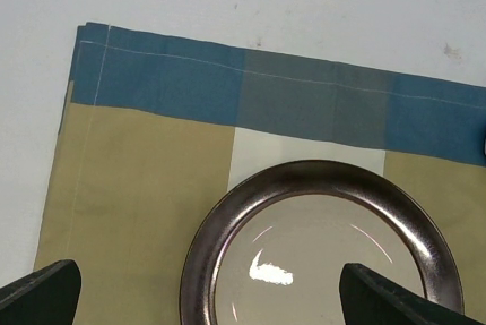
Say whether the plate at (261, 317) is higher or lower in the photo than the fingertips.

lower

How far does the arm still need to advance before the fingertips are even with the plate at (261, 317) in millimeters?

approximately 79 mm

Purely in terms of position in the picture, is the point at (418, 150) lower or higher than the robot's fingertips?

higher

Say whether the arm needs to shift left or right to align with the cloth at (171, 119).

left

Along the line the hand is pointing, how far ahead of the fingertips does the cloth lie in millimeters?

approximately 226 mm

